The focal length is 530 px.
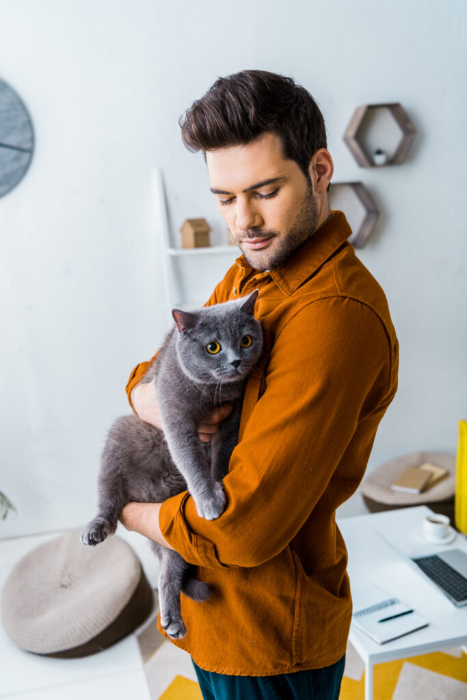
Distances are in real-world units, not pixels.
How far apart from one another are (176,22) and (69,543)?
105 inches

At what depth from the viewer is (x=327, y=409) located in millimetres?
830

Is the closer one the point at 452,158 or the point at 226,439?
the point at 226,439

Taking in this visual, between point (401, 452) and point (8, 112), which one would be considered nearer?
point (8, 112)

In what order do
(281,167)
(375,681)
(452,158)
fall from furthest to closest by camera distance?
(452,158) > (375,681) > (281,167)

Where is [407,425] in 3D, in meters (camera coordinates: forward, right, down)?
(3.35, 1.10, 0.48)

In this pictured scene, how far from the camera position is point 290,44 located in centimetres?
275

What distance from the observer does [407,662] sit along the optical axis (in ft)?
7.37

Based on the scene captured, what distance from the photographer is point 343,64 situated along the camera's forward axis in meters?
2.83

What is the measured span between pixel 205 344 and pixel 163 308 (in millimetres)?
1917

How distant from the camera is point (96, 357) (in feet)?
9.69

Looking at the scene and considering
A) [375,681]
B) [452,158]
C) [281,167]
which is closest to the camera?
[281,167]

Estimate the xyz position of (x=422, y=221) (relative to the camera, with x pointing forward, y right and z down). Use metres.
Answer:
(3.10, 1.11, -0.75)

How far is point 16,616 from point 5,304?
152cm

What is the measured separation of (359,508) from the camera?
10.9 ft

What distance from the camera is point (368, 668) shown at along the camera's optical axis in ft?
5.58

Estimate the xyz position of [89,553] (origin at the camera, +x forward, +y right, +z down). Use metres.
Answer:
(2.66, -0.72, 1.02)

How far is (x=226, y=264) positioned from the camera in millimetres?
2980

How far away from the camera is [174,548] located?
94 cm

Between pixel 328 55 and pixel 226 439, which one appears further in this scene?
pixel 328 55

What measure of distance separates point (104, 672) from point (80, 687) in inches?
4.2

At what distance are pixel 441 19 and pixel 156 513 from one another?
3.04m

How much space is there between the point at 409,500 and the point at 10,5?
3.14 m
